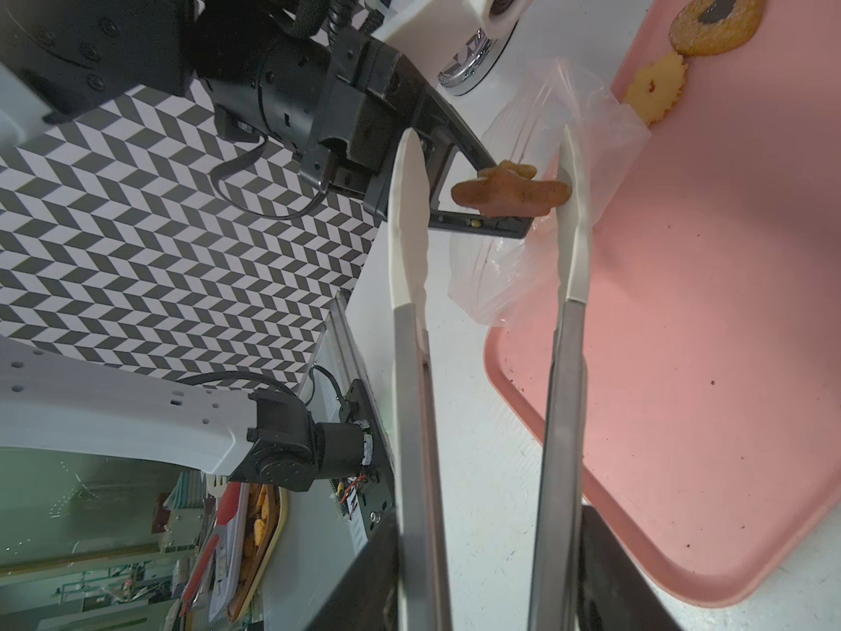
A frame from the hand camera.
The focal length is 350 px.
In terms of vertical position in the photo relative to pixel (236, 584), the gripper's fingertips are further up.
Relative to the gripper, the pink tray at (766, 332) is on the right.
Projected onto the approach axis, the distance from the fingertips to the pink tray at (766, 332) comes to 8.9 centimeters.
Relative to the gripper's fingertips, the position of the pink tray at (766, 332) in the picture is higher.
